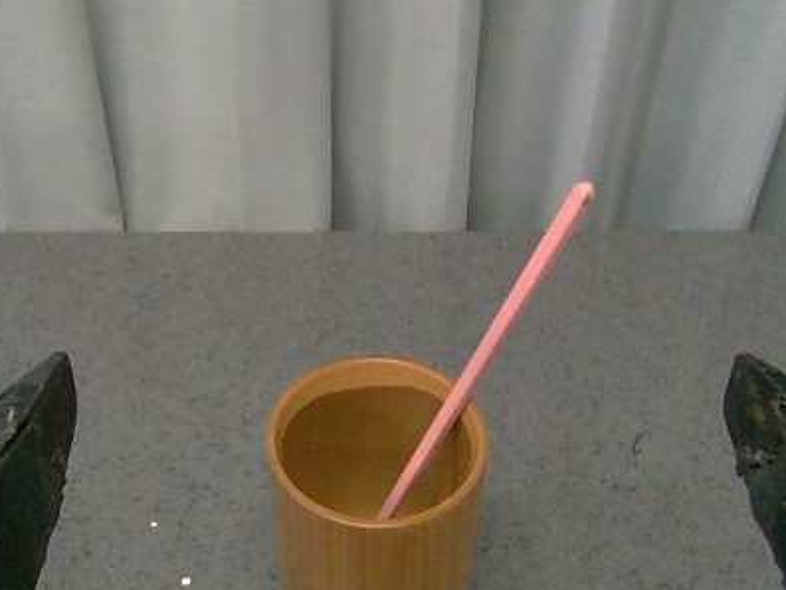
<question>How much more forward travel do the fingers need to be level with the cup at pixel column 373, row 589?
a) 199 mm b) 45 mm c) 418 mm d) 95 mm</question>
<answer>d) 95 mm</answer>
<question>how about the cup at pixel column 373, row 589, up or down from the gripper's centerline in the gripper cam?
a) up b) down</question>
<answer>b) down</answer>
